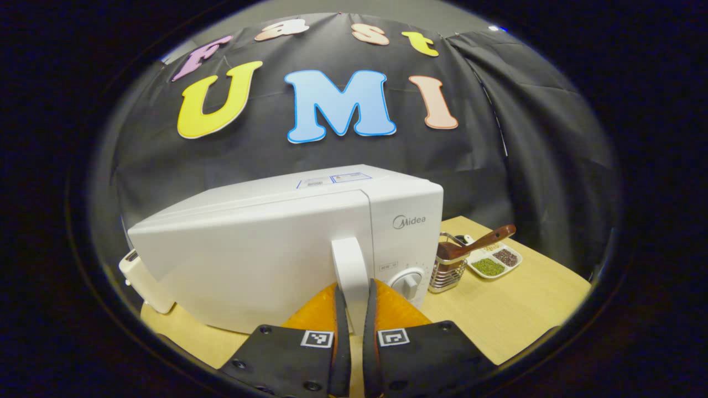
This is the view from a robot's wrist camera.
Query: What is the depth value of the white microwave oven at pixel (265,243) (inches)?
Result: About 5.0 inches
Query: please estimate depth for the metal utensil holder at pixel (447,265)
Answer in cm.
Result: About 27.2 centimetres
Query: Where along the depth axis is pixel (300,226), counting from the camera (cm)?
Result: About 13.0 centimetres
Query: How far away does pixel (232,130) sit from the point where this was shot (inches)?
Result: About 15.9 inches
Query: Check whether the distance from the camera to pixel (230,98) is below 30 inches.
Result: Yep
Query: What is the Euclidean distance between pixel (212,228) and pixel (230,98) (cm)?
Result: About 55.5 centimetres
